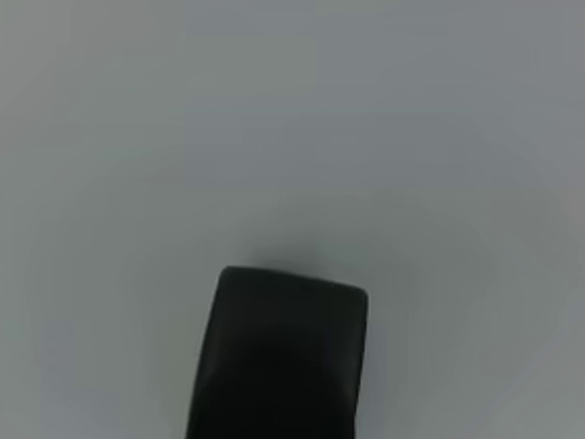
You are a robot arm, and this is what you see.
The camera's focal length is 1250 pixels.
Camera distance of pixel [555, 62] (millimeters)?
About 385 millimeters from the camera.
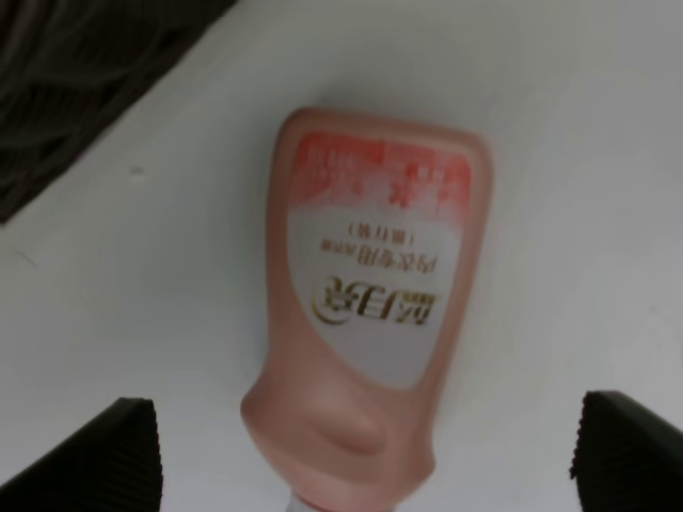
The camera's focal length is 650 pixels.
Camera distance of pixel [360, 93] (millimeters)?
About 176 millimeters from the camera.
